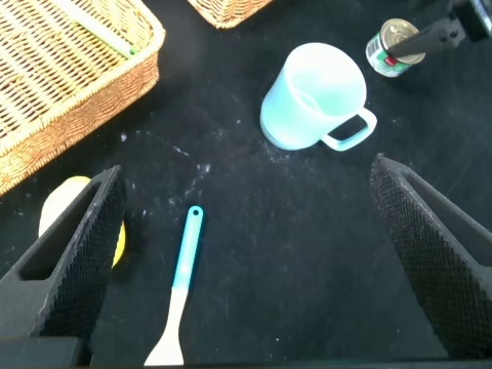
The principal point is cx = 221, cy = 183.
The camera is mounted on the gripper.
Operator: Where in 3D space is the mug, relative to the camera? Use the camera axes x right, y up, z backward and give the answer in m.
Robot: (0.095, 0.106, -0.332)
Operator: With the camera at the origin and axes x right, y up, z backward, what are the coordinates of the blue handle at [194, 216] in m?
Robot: (-0.025, -0.032, -0.314)
